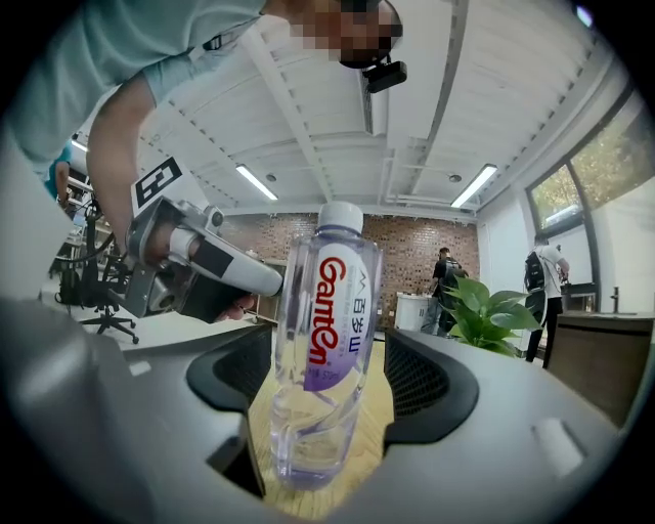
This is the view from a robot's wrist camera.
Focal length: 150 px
* **measured depth of point <378, 170>:** 274 cm
* **point <450, 184> depth value:** 252 cm
* **point <330, 185> depth value:** 358 cm
* **distance from camera to point <390, 192>:** 306 cm
* **point <386, 250> to point <330, 185> dist:** 202 cm
* **sensor-to-point <429, 238> distance:** 293 cm
* **distance between point <450, 184> and point <270, 228>:** 429 cm
